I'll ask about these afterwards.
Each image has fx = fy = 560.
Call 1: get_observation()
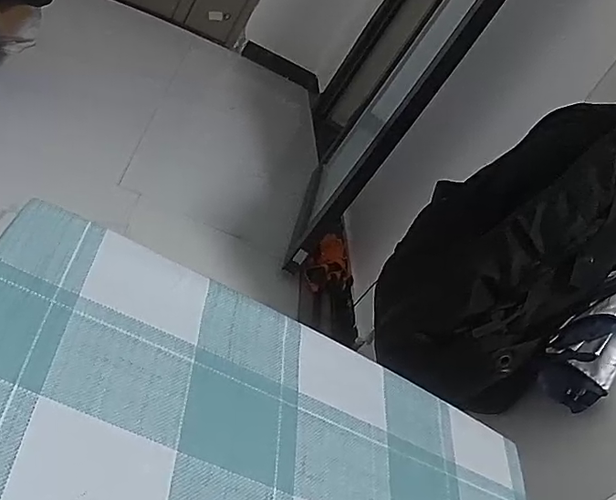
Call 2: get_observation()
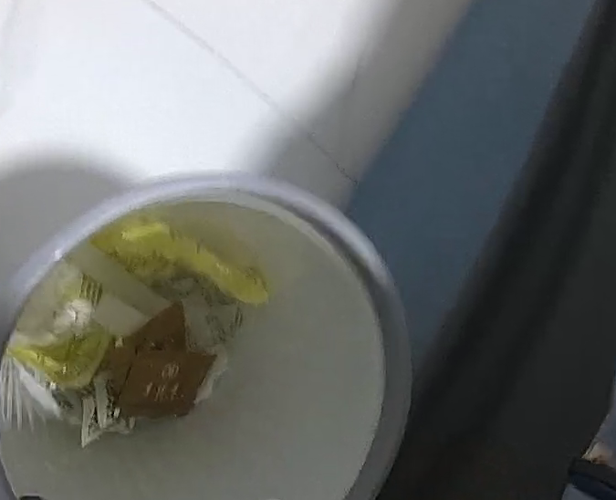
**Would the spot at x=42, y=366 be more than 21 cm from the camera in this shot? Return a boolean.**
true

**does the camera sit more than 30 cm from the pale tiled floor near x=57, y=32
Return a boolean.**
true

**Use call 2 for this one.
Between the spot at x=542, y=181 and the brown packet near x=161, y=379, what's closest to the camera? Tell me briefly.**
It's the spot at x=542, y=181.

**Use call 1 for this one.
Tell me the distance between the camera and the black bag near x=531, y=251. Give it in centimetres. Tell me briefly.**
I'd say 55.4 cm.

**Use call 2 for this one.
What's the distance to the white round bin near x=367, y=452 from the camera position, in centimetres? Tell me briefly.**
Approximately 28.1 cm.

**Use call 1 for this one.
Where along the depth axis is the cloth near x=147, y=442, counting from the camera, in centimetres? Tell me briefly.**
The depth is 25.8 cm.

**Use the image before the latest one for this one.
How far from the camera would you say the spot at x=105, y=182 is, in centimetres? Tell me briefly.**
The camera is 113.5 cm from the spot at x=105, y=182.

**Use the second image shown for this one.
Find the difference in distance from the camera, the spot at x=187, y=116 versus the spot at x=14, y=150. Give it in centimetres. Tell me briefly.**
Something like 7.7 cm.

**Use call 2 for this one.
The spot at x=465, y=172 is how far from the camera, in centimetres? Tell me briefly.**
Roughly 40.9 cm from the viewpoint.

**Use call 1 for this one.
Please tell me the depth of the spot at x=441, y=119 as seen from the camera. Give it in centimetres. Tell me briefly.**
Maybe 115.5 cm.

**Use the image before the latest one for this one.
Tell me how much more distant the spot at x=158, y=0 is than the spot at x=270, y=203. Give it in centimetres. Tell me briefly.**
It's 79.3 cm farther away.

